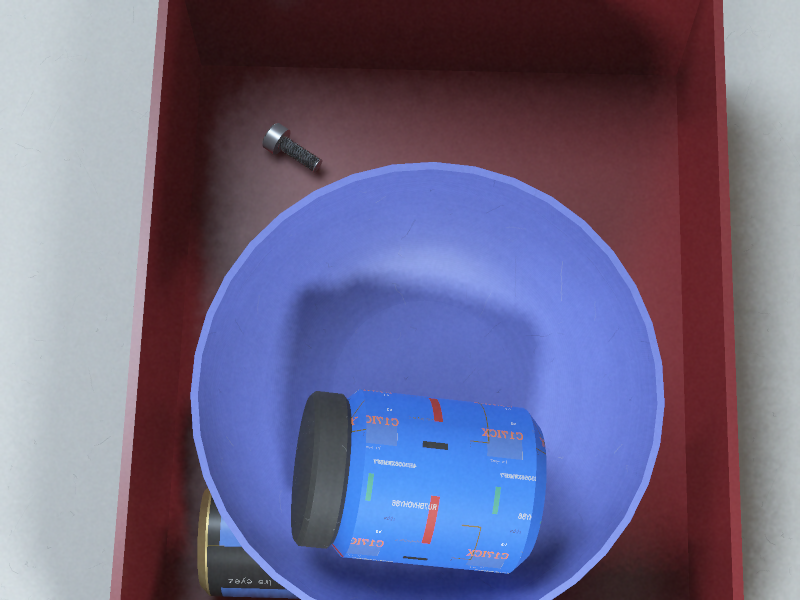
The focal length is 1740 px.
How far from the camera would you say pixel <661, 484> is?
Seen from the camera, pixel <661, 484> lies at a depth of 33.4 in.
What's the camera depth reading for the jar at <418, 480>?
From the lens, the jar at <418, 480> is about 27.1 in away.
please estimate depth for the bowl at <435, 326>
From where the picture was taken, the bowl at <435, 326> is about 30.1 in away.
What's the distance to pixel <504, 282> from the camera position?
The camera depth at pixel <504, 282> is 30.0 in.
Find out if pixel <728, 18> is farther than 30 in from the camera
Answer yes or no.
yes
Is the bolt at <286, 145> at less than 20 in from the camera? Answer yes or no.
no
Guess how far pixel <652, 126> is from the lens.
Pixel <652, 126> appears at a camera distance of 35.8 in.
